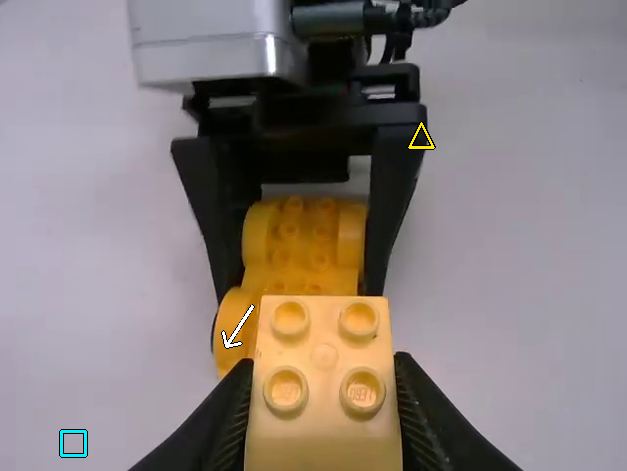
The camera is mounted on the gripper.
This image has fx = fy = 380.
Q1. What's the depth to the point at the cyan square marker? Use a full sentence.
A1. The photo places the point at the cyan square marker at a depth of 0.15 metres.

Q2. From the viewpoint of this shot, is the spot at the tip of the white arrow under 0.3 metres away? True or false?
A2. True

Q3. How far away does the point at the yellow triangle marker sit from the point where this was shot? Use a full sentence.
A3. The distance between the lens and the point at the yellow triangle marker is 0.14 metres.

